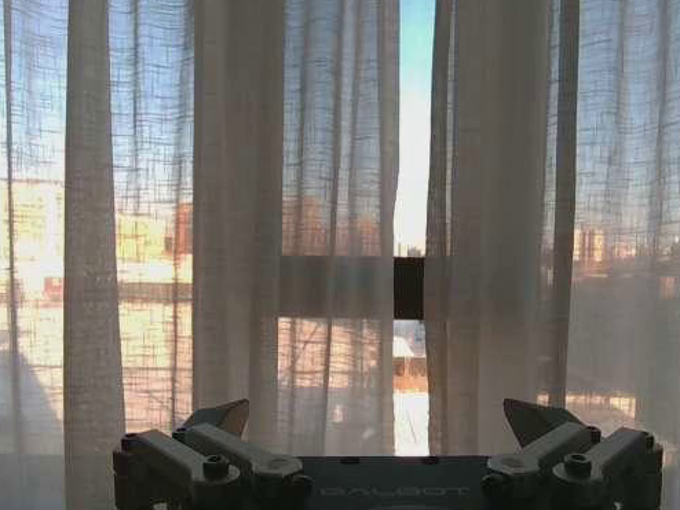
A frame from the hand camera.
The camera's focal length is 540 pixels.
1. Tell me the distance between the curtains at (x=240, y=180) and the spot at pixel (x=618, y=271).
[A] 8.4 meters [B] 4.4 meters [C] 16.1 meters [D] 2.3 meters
D
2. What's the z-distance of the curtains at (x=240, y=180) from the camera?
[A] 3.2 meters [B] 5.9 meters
A
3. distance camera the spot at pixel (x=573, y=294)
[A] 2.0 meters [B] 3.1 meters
B
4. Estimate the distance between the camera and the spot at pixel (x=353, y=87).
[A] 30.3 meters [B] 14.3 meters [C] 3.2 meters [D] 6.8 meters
C
